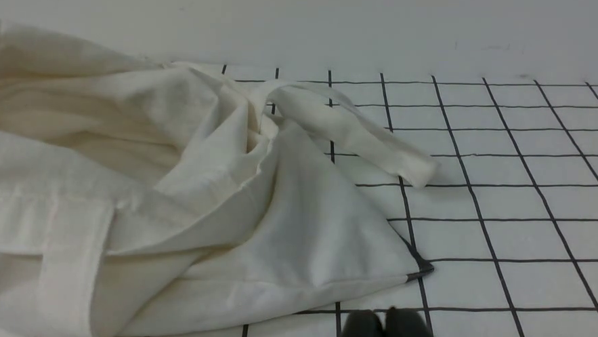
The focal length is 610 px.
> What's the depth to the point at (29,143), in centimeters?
29.6 centimeters.
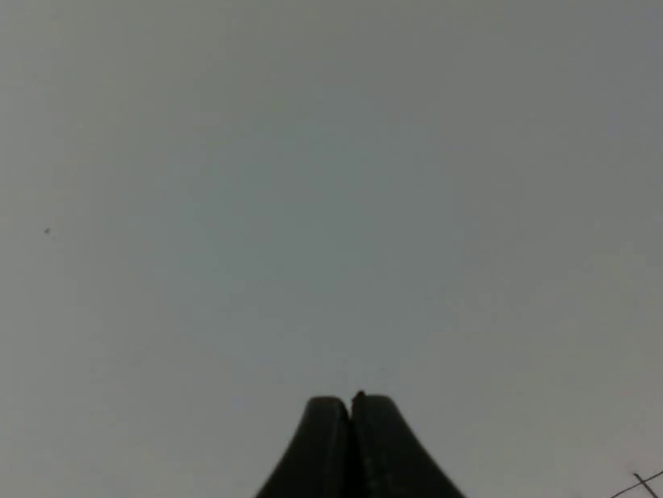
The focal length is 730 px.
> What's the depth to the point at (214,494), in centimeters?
55.3 centimeters.
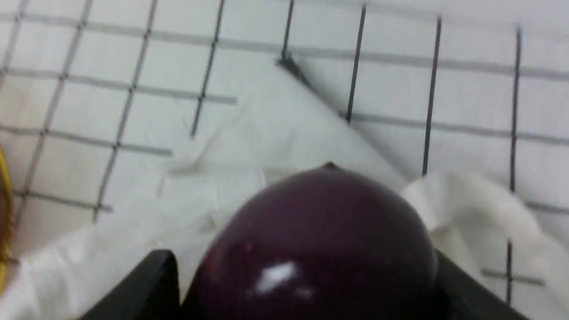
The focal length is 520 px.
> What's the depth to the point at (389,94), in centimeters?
33.1 centimeters.
